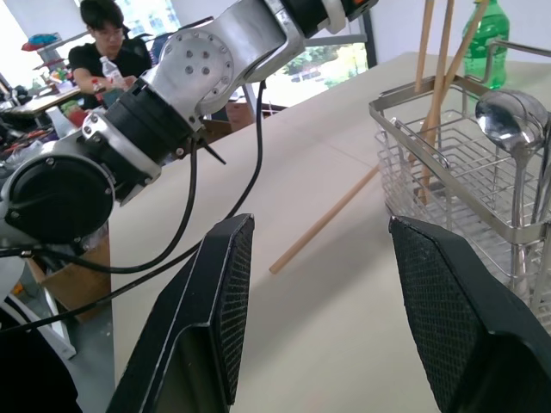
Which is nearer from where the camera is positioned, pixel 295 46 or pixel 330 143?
pixel 295 46

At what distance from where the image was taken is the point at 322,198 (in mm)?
462

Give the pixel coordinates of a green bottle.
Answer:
[486,33]

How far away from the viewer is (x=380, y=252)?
1.170ft

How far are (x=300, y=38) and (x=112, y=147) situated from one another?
0.529ft

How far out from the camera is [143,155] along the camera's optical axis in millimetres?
256

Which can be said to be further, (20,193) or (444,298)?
(20,193)

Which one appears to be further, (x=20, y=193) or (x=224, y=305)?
(x=20, y=193)

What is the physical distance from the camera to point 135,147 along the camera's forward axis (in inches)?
9.92

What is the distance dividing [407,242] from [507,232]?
0.125 m

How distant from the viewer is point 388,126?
29.1 cm

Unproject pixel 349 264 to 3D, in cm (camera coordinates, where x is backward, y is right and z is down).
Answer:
(-35.6, 8.2, 6.1)

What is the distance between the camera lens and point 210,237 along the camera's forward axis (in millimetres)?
78

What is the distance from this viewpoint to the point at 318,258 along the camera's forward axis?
377mm

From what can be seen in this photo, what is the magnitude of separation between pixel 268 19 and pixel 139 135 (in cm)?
12.9

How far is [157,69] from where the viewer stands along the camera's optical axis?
24.8cm

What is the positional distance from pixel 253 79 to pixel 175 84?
6.2cm

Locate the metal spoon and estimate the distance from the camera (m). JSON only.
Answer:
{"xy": [510, 121], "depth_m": 0.212}

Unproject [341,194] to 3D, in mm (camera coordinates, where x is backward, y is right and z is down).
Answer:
(-457, 94, -15)
